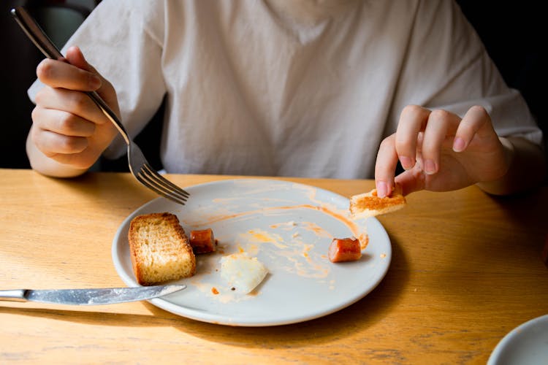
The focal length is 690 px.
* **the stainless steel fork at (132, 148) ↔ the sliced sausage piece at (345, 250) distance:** 212 mm.
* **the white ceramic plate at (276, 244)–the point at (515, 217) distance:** 236 mm.
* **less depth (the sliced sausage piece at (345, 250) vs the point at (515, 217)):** The sliced sausage piece at (345, 250).
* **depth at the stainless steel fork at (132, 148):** 616 mm.
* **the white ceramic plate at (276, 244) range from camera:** 573 mm.
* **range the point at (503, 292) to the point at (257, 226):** 207 mm.
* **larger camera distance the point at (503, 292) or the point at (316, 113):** The point at (316, 113).
